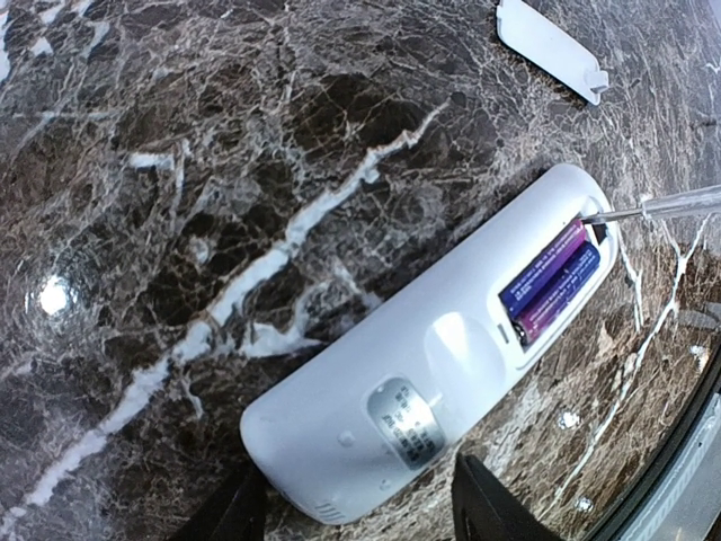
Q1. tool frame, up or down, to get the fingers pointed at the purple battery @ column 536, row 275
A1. up

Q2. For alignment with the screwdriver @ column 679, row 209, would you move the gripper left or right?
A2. right

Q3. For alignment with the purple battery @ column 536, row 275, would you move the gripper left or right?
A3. right

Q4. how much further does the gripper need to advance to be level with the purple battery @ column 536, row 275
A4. 3.0 centimetres

